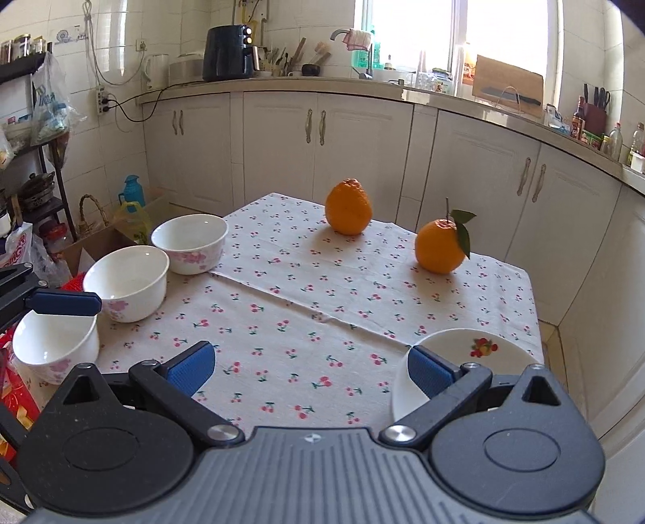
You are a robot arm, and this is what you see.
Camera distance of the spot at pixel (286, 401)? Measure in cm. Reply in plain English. Looks like 25.3 centimetres.
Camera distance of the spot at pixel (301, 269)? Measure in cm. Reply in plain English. Looks like 42.3 centimetres.
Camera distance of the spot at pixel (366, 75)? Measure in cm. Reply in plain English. Looks like 117.4 centimetres.
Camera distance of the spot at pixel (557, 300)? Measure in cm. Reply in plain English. Looks like 93.4 centimetres.
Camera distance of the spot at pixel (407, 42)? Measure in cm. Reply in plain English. Looks like 115.7 centimetres.
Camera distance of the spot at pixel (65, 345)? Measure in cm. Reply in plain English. Looks like 25.3 centimetres.
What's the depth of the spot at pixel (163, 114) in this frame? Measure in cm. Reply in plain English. Somewhere near 141.0 centimetres.
